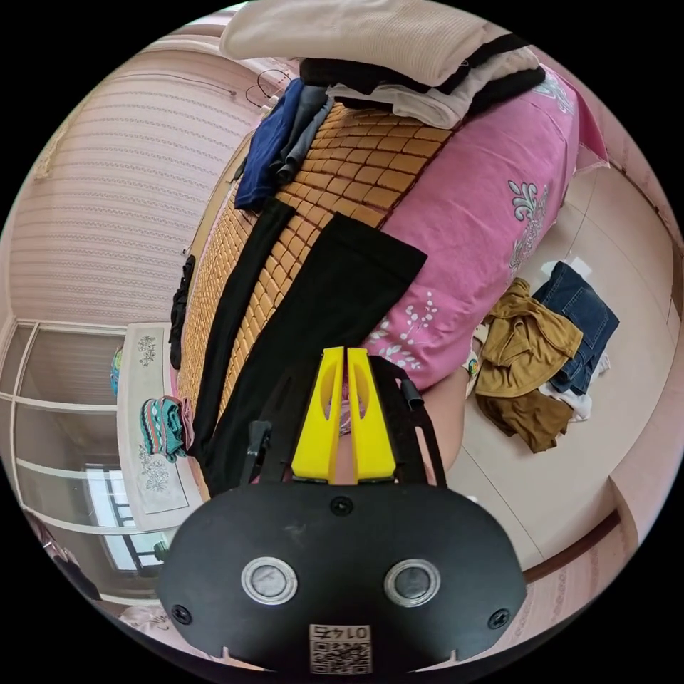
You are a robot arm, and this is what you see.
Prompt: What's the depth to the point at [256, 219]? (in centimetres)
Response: 36.0 cm

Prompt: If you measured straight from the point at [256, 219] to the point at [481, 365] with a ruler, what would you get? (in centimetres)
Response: 69.0 cm

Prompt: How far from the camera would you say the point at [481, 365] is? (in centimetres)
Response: 49.8 cm

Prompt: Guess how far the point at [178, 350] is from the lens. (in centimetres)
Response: 105.8 cm

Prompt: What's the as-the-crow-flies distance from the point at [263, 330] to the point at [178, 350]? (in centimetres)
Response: 125.0 cm

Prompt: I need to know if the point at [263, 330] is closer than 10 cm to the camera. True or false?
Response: False

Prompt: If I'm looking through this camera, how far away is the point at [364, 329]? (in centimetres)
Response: 17.3 cm

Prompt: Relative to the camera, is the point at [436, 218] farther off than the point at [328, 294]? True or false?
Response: False

